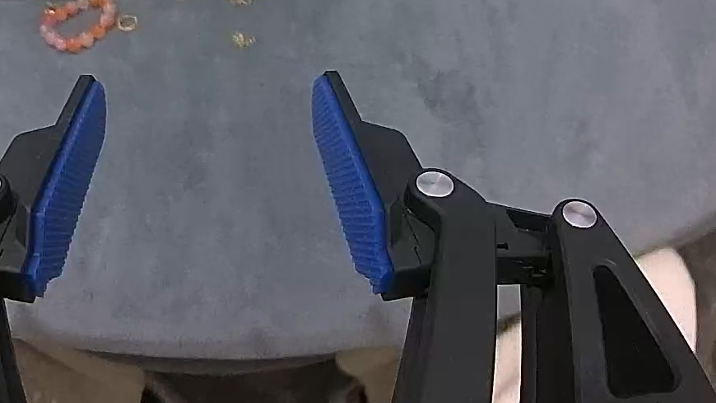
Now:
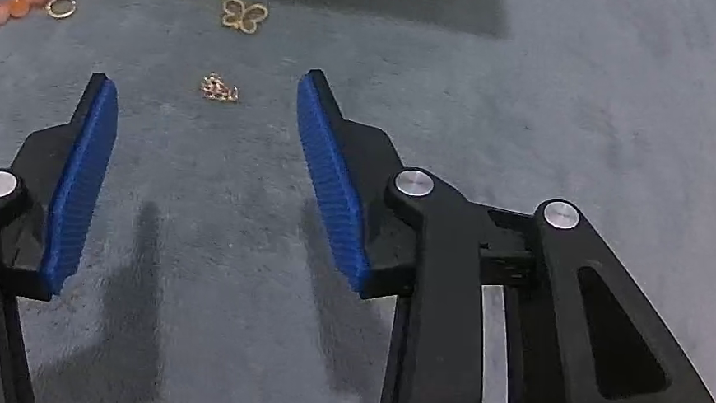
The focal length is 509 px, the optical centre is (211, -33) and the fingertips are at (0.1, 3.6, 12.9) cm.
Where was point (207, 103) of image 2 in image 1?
[238, 50]
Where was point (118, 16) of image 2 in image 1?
[167, 17]
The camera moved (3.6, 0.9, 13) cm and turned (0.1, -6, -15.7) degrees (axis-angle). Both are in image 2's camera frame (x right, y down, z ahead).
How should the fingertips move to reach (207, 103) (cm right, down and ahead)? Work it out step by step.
In image 1: (238, 50)
Lens distortion: small
With the camera's turn undone = (238, 50) rotated by (-0.1, 6, 15.7) degrees = (267, 63)
Shift in x = 267 - 207 = 60 px
Pixels from centre = 267 - 211 = 56 px
Depth = (focal length * move right - pixels from centre * move ahead) / shift = (509 * 3.6 - 56 * 13) / 60 = (1832.4 - 728) / 60 = 1104.4 / 60 = 18.4 cm
Right of the camera = (x - centre x) * depth / focal length = (207 - 211) * 18.4 / 509 = -0.1 cm
Down from the camera = (y - centre y) * depth / focal length = (103 - (-33)) * 18.4 / 509 = 4.9 cm
From the fingertips = (right, down, depth) - fingertips = (-0.1, 4.9, 18.4) - (0.1, 3.6, 12.9) = (-0.2, 1.3, 5.5) cm
Is that point where the fingertips would close? no
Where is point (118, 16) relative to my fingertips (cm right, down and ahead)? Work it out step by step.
In image 1: (167, 17)
Lens distortion: small
With the camera's turn undone = (167, 17) rotated by (-0.1, 6, 15.7) degrees = (208, 11)
Shift in x = 208 - 118 = 90 px
Pixels from centre = 208 - 211 = -3 px
Depth = (focal length * move right - pixels from centre * move ahead) / shift = (509 * 3.6 - (-3) * 13) / 90 = (1832.4 - (-39)) / 90 = 1871.4 / 90 = 20.8 cm
Right of the camera = (x - centre x) * depth / focal length = (118 - 211) * 20.8 / 509 = -3.8 cm
Down from the camera = (y - centre y) * depth / focal length = (16 - (-33)) * 20.8 / 509 = 2.0 cm
From the fingertips = (right, down, depth) - fingertips = (-3.8, 2.0, 20.8) - (0.1, 3.6, 12.9) = (-3.9, -1.6, 7.9) cm
Is that point where the fingertips would close? no
